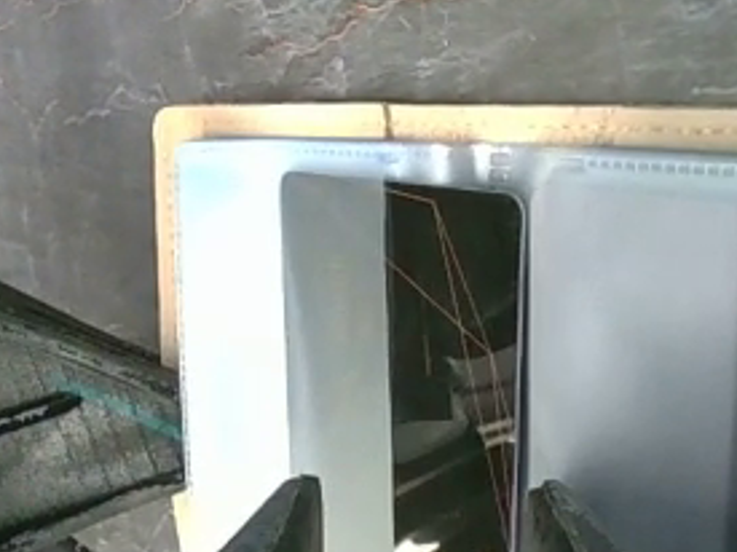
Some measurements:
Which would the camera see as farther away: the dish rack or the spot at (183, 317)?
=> no dish rack visible
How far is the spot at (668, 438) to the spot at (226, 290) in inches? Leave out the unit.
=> 3.6
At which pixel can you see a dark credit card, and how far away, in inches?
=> (456, 408), 6.3 inches
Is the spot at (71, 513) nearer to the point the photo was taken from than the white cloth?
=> no white cloth visible
